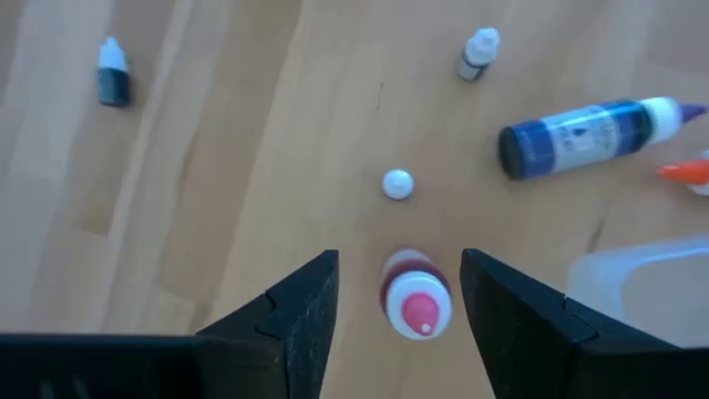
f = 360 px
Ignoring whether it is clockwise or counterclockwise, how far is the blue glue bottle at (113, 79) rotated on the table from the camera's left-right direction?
82°
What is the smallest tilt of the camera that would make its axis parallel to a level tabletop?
85°
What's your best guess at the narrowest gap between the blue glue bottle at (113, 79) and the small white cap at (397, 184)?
19.3 centimeters
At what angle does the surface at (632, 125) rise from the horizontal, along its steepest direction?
9°
